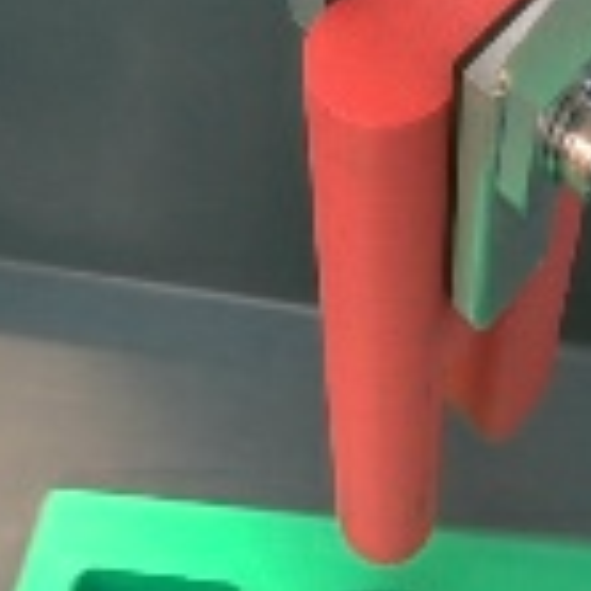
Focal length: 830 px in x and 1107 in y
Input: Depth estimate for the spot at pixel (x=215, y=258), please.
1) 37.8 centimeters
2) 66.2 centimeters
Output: 1
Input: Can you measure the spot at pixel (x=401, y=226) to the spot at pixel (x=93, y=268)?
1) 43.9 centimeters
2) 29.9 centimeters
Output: 2
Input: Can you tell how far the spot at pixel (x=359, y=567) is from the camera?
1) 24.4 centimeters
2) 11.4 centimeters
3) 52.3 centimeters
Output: 1
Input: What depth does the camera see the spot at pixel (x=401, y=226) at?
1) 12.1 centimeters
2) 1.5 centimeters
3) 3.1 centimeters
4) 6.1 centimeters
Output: 1
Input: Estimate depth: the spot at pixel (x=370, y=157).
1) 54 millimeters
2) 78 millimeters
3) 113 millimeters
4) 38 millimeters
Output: 3
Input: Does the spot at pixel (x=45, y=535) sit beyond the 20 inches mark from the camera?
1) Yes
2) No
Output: 2
